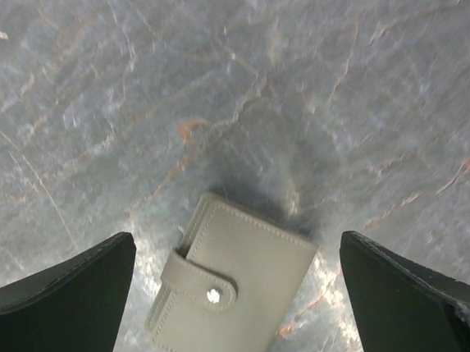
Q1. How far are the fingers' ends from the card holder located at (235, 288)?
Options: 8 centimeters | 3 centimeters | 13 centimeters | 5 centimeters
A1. 8 centimeters

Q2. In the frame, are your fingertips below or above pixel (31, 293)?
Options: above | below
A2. above

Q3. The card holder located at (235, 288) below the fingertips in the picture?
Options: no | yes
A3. yes

